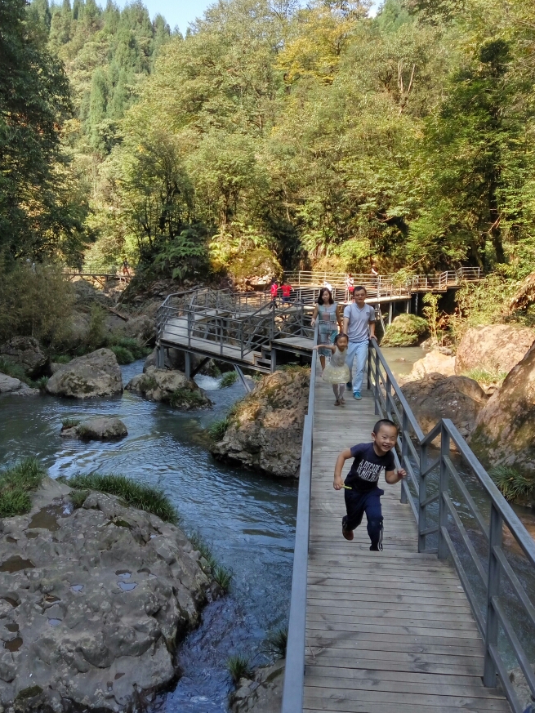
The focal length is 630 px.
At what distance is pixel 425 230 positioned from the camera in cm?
3170

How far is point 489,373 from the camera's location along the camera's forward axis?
17.5m

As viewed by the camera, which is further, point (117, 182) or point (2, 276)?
point (117, 182)

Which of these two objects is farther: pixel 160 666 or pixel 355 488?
pixel 160 666

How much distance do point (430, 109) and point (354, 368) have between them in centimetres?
2862

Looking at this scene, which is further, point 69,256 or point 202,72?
point 202,72

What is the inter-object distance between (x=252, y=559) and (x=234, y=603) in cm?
133

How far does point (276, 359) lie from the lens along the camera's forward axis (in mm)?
17144

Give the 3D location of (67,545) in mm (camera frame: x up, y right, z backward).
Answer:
(-2166, -2293, -7345)

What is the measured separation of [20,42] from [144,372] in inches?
506

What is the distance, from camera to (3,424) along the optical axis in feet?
51.9

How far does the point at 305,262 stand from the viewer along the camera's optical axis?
39431 mm

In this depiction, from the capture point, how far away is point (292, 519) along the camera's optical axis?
10683 mm

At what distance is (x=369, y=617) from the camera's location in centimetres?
460

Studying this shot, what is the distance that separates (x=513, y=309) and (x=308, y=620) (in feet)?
58.1

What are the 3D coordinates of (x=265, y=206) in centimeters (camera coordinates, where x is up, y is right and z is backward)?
(927, -10, -3857)

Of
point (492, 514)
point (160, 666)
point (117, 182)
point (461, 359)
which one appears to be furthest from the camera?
point (117, 182)

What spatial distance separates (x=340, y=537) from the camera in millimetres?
5945

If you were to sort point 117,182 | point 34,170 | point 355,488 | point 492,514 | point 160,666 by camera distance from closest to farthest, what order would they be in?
point 492,514 → point 355,488 → point 160,666 → point 34,170 → point 117,182

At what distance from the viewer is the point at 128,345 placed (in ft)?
88.2

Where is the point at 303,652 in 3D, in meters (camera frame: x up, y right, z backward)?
(-1.39, 0.17, -3.04)

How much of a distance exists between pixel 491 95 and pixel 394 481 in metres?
23.7

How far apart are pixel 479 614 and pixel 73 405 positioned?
15.6 metres
